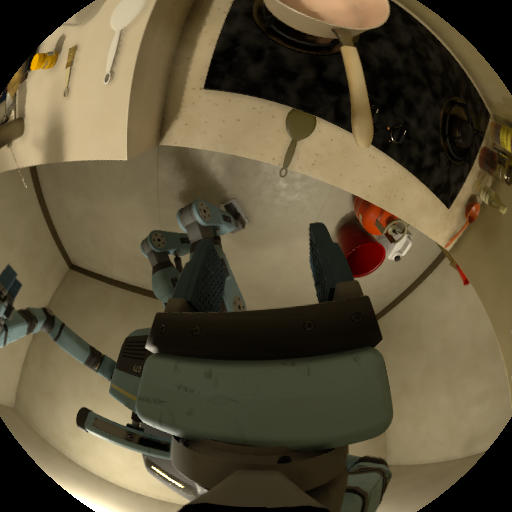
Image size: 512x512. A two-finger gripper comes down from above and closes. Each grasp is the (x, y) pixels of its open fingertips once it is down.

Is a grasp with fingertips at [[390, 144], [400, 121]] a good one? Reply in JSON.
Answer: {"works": true}

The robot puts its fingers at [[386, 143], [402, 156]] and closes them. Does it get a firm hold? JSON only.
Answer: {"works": false, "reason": "misses"}

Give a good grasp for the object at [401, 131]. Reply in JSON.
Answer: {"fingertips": [[391, 146], [401, 121]]}

